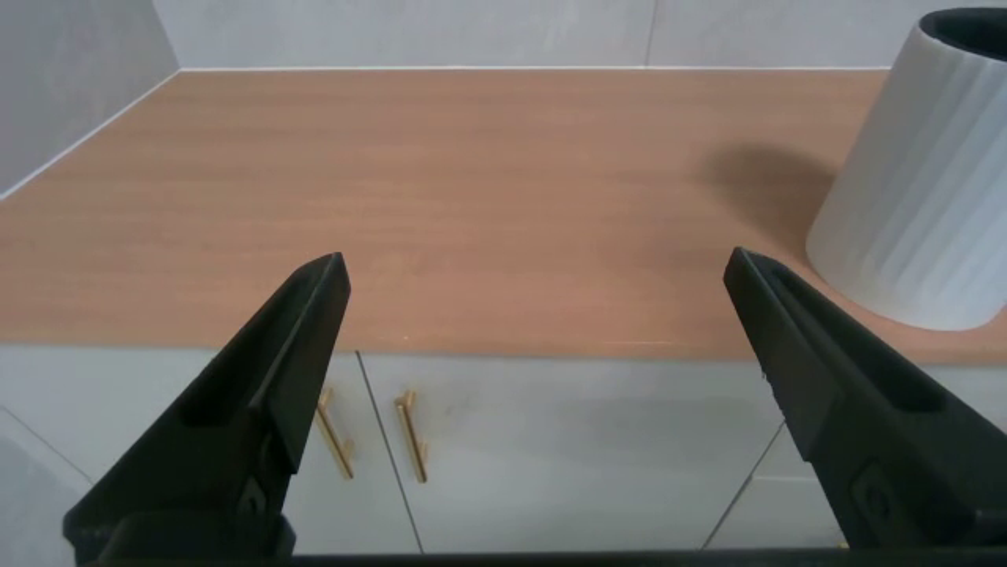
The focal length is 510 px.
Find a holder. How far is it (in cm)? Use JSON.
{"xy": [929, 174], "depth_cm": 35.6}
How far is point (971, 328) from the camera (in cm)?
42.0
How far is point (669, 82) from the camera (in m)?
0.798
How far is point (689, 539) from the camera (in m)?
0.771
